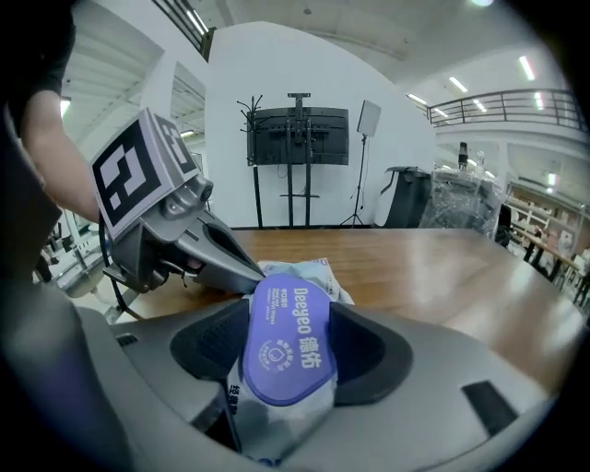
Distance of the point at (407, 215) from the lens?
1.26 m
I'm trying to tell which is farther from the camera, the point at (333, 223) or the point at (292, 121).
the point at (333, 223)
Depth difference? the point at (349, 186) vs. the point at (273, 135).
0.52 m
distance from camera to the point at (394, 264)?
0.20 m
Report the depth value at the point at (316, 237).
0.29 m
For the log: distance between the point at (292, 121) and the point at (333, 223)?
1.49 m
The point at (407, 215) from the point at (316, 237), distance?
1.57 m
